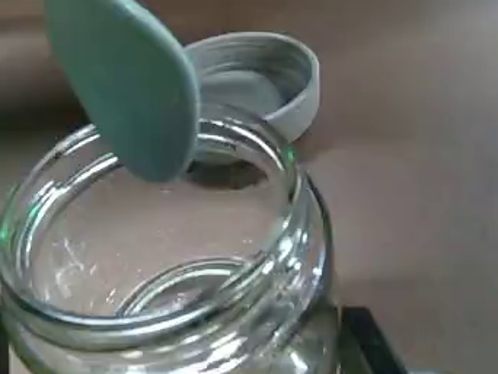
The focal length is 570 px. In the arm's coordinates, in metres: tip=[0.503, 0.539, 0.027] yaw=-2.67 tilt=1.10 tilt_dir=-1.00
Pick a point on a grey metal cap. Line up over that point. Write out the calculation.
Grey metal cap: pixel (251, 80)
Where the gripper would land: (198, 365)
Gap right in the image: about 0.027 m
Gap up in the image: about 0.145 m
Image right, in the arm's axes = (cos(yaw), sin(yaw)) = (cos(-2.67), sin(-2.67)) = (-0.891, -0.454)
Image up, in the arm's axes = (-sin(yaw), cos(yaw)) = (0.454, -0.891)
Move = gap right * image right + gap up * image up = 0.027 * (-0.891, -0.454) + 0.145 * (0.454, -0.891) = (0.042, -0.141) m
Target = tip + move = (0.503, 0.539) + (0.042, -0.141) = (0.545, 0.398) m
Distance to move = sqrt(0.042^2 + (-0.141)^2) = 0.147 m
Lined up before the move (within 0.02 m)? 0.147 >= 0.02, so no
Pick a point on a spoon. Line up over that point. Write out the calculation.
Spoon: pixel (83, 9)
Where the gripper would land: (198, 365)
Gap right in the image: about -0.001 m
Gap up in the image: about 0.013 m
Image right, in the arm's axes = (cos(yaw), sin(yaw)) = (cos(-2.67), sin(-2.67)) = (-0.891, -0.454)
Image up, in the arm's axes = (-sin(yaw), cos(yaw)) = (0.454, -0.891)
Move = gap right * image right + gap up * image up = -0.001 * (-0.891, -0.454) + 0.013 * (0.454, -0.891) = (0.007, -0.011) m
Target = tip + move = (0.503, 0.539) + (0.007, -0.011) = (0.510, 0.528) m
Distance to move = sqrt(0.007^2 + (-0.011)^2) = 0.013 m
Lined up before the move (within 0.02 m)? 0.013 < 0.02, so yes
